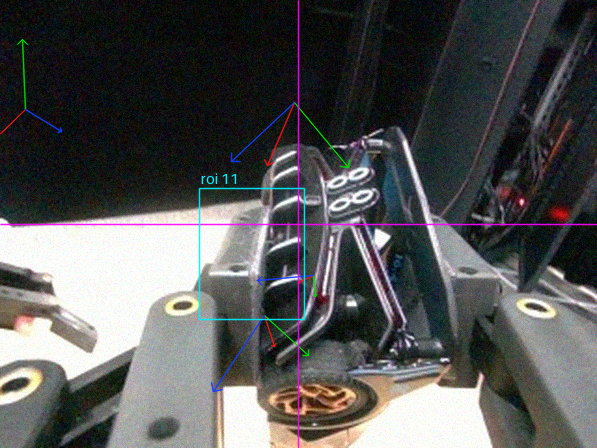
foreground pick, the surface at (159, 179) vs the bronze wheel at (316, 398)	the bronze wheel at (316, 398)
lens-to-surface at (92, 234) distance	60 cm
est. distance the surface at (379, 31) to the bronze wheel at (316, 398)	148 cm
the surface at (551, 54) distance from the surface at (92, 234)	187 cm
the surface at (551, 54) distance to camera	168 cm
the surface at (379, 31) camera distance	137 cm
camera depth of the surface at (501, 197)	180 cm
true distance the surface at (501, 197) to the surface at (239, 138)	120 cm
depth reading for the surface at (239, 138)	133 cm
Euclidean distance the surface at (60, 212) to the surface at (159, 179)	29 cm
